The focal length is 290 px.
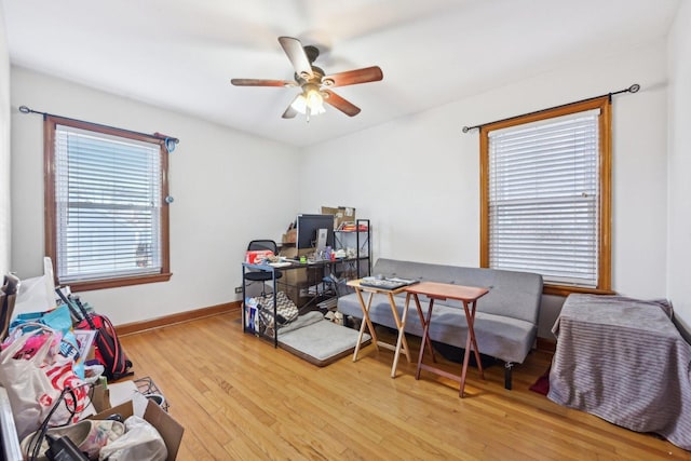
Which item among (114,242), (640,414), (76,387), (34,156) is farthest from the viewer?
(114,242)

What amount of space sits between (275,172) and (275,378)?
3.22 meters

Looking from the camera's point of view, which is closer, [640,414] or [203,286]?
[640,414]

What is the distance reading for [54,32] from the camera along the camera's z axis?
6.79ft

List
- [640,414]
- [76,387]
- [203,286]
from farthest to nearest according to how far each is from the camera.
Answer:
1. [203,286]
2. [640,414]
3. [76,387]

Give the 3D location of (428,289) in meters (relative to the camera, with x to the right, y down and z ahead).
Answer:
(0.63, 0.46, 2.21)

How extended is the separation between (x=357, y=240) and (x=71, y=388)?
291 cm

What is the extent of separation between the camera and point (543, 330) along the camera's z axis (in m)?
2.62

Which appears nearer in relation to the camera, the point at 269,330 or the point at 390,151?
the point at 269,330

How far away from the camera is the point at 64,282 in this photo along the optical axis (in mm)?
2807

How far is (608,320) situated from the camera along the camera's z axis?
179cm

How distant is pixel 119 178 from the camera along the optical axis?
314 cm

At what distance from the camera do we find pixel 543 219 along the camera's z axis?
2.66 metres

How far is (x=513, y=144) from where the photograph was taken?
2.81 m

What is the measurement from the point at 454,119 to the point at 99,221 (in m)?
3.93

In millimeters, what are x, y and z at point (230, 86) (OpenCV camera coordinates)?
(-1133, -1414, 2838)

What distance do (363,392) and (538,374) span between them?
1.41 meters

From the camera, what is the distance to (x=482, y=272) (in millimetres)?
2848

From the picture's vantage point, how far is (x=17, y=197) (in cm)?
255

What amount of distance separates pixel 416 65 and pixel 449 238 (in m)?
1.77

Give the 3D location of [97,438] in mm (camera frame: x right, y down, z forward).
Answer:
(-934, 785, 1086)

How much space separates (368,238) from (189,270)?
92.7 inches
